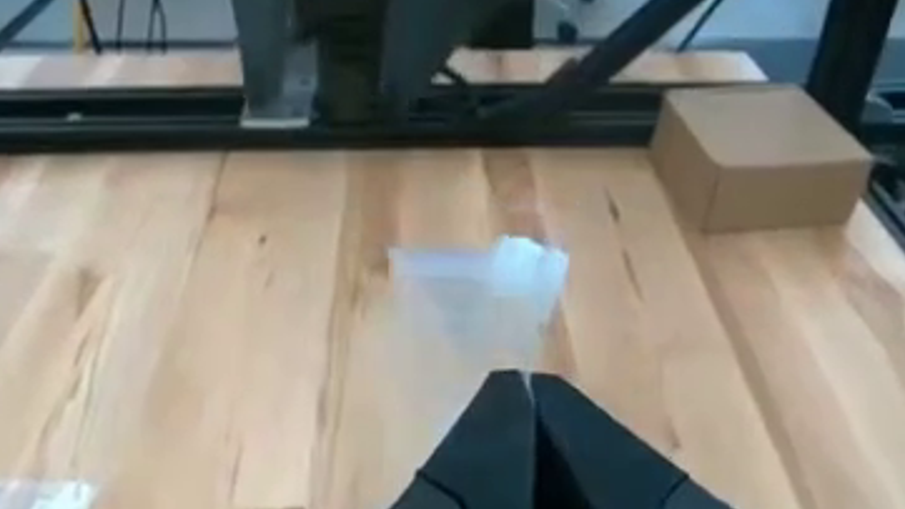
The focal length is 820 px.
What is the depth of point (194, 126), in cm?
60.8
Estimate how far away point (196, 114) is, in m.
0.630
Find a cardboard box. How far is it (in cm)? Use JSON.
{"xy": [763, 166], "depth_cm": 50.7}
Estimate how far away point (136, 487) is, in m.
0.369
